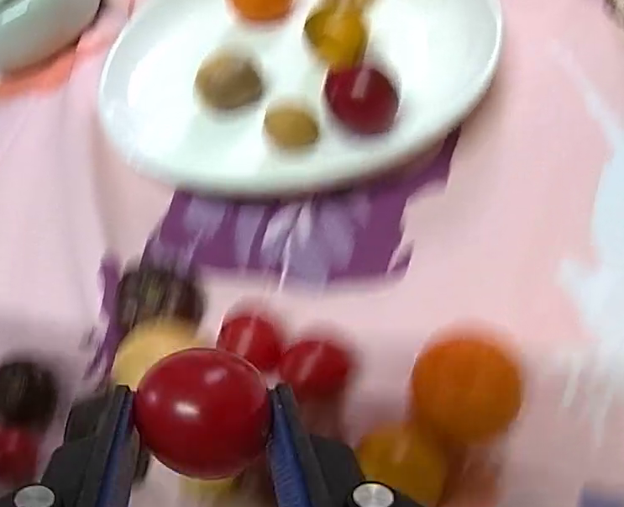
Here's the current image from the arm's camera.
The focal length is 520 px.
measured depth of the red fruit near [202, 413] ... 10.9 centimetres
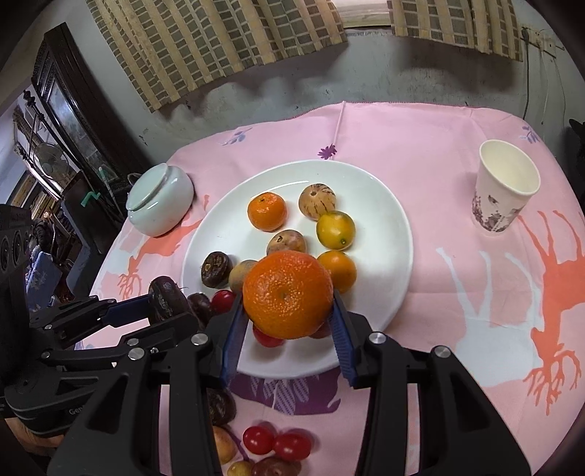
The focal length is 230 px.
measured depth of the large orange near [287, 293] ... 10.0 centimetres
